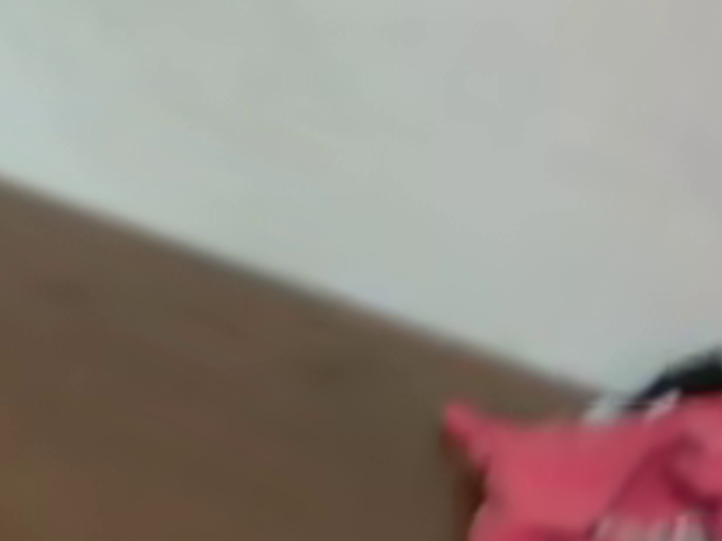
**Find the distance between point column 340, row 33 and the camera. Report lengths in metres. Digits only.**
0.590

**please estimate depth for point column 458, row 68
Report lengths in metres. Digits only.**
0.595

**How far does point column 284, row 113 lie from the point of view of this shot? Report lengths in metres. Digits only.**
0.607

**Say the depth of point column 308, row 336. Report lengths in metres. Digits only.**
0.592

